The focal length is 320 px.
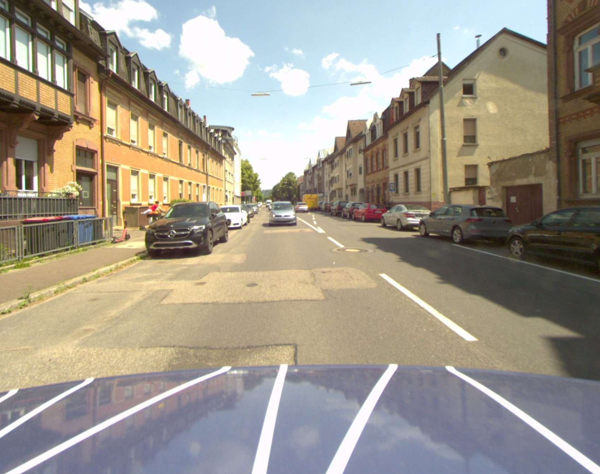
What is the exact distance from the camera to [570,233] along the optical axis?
728cm

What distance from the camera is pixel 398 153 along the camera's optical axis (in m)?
28.3

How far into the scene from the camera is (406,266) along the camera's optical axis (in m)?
8.45

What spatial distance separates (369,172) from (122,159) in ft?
92.2

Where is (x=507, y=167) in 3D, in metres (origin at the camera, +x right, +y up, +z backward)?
(9.28, 3.16, -14.76)

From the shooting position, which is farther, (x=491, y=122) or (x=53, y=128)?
(x=491, y=122)

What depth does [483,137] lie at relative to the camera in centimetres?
2233

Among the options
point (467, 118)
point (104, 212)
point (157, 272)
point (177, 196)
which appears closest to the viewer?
point (157, 272)

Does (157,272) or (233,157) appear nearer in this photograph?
(157,272)

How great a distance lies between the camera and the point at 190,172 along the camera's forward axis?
27934mm

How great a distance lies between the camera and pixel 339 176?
57147 mm

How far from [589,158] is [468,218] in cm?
443

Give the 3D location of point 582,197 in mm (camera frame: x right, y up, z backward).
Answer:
(9683, 1393, -11547)

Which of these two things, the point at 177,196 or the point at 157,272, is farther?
the point at 177,196

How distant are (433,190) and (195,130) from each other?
70.6ft

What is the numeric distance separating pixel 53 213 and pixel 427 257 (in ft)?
39.3

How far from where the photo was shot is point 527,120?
22.4 metres

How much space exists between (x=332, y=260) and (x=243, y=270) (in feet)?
8.16

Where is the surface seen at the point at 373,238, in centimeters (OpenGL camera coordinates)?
(317, -1, -1431)

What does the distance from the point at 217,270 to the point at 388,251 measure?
214 inches

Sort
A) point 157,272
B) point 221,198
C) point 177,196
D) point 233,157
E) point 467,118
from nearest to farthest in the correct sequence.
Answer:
point 157,272
point 467,118
point 177,196
point 221,198
point 233,157

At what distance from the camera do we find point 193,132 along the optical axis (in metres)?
27.0

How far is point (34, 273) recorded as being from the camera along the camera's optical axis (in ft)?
24.3
